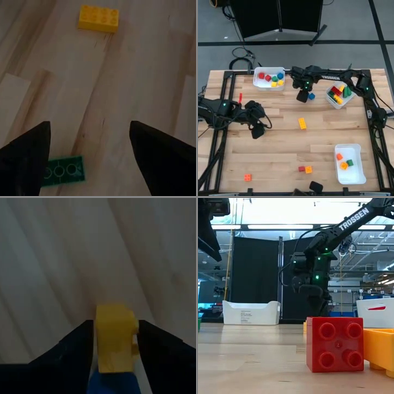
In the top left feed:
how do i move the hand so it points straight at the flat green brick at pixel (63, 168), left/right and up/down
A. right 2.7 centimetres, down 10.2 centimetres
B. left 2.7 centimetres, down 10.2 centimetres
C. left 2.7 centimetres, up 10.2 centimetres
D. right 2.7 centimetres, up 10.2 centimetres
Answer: B
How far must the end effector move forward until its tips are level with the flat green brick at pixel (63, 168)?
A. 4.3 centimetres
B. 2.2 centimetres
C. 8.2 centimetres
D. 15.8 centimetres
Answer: C
